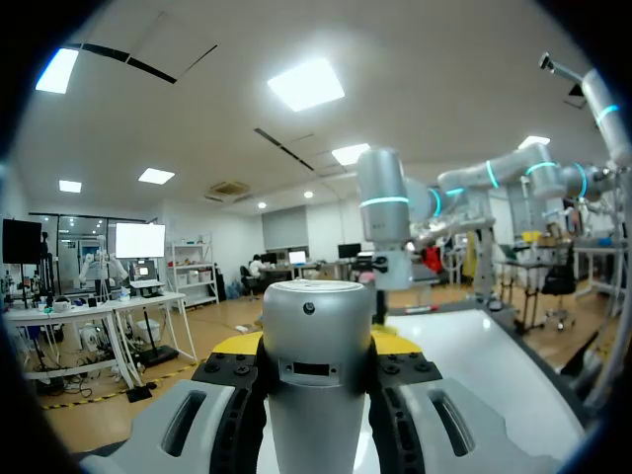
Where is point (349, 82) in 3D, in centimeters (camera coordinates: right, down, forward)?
(28.0, -161.6, 161.5)

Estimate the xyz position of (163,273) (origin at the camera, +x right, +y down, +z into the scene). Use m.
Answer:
(-3.600, 0.654, 3.771)

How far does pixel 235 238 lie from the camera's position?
5.484 meters

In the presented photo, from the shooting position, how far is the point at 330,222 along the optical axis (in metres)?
5.584

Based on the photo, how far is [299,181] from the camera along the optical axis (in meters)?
4.297

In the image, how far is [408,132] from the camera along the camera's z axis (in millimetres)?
2575

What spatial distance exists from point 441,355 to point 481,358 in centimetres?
10.2

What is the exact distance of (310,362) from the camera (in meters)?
0.072

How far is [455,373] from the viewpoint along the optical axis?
295mm

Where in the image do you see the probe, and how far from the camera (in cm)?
[316,375], 7.2 cm

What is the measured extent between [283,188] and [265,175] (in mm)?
787

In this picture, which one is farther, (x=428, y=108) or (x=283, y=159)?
(x=283, y=159)

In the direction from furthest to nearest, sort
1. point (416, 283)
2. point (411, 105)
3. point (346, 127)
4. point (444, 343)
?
point (346, 127) > point (411, 105) > point (416, 283) > point (444, 343)

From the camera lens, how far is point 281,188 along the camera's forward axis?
14.859 feet

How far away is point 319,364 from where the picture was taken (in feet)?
0.238

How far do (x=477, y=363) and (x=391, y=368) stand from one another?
1.428 ft

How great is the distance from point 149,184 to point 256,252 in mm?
3709
